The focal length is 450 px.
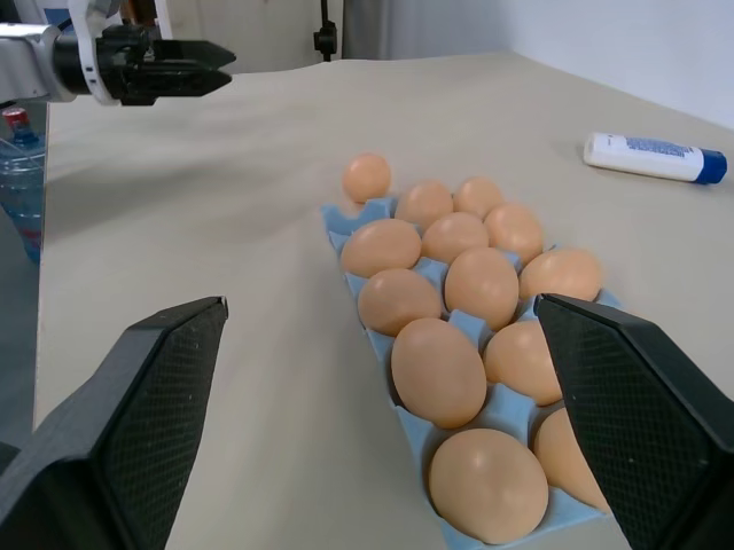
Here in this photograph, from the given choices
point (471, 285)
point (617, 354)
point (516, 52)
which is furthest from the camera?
point (516, 52)

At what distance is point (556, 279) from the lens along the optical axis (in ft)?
0.87

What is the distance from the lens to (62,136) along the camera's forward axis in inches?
19.41

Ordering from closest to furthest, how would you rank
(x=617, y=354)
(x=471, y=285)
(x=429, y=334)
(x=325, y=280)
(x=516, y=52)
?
(x=617, y=354)
(x=429, y=334)
(x=471, y=285)
(x=325, y=280)
(x=516, y=52)

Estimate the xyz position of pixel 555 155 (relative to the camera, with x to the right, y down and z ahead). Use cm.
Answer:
(21.7, -13.1, 50.2)

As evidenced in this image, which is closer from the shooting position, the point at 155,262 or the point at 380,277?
the point at 380,277

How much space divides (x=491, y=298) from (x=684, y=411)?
0.635 feet

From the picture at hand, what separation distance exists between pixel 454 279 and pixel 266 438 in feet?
0.44

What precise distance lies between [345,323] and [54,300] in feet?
0.61

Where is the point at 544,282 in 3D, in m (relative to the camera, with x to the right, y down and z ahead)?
(0.108, 0.006, 0.266)

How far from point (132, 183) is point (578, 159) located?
459 millimetres

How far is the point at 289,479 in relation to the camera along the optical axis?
0.658 ft

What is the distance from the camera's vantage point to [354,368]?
0.26 metres

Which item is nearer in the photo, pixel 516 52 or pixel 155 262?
pixel 155 262

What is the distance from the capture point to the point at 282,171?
445 millimetres

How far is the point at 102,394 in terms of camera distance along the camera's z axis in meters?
0.06

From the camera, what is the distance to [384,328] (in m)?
0.24

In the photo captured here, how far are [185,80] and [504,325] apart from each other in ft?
1.05

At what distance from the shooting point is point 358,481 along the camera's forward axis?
0.665ft

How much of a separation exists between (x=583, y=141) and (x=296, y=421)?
0.49 meters

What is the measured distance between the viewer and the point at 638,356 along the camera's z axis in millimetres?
68

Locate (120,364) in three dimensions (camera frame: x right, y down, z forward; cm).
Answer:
(-3.6, 1.4, 6.7)

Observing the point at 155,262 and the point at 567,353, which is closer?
the point at 567,353
